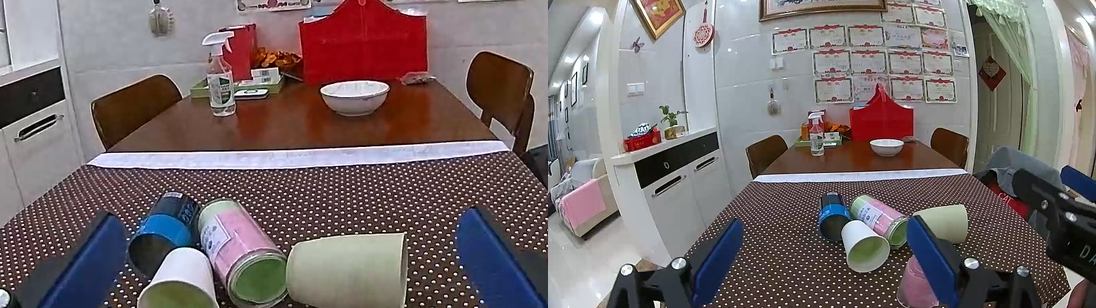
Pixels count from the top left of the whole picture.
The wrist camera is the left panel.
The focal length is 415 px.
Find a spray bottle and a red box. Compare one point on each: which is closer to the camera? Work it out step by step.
Spray bottle: pixel (218, 76), depth ≈ 106.5 cm
Red box: pixel (362, 48), depth ≈ 131.6 cm
Compare the depths: 106.5 < 131.6
Answer: spray bottle
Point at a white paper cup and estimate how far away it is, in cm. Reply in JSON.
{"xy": [181, 296], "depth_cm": 34.0}
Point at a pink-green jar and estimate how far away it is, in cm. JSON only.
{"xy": [244, 254], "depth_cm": 36.5}
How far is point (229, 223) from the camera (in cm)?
41.7
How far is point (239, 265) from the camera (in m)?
0.357
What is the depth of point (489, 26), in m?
1.436
